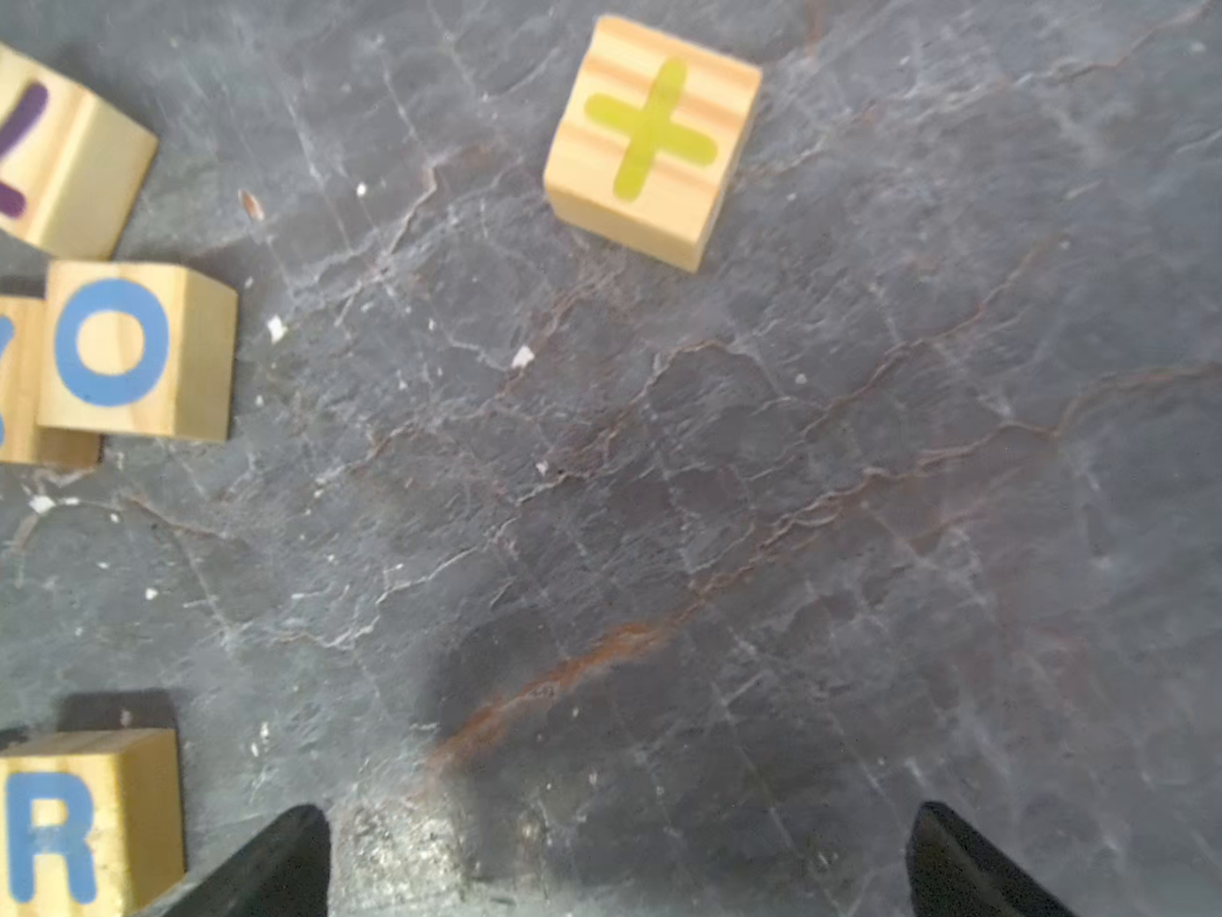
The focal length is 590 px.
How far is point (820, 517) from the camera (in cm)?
11.3
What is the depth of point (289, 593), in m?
0.124
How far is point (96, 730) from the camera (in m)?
0.128
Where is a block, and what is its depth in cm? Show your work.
Pixel: (42, 159)
Endpoints: (1, 227), (77, 83)
Span in the image = sqrt((77 - 1)**2 + (227 - 83)**2) = 163 px
True span ~ 3.0 cm
Distance from the camera = focal length * true span / span in the image = 590 * 3.0 / 163 = 10.9 cm
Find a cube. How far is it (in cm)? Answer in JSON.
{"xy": [82, 793], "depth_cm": 11.4}
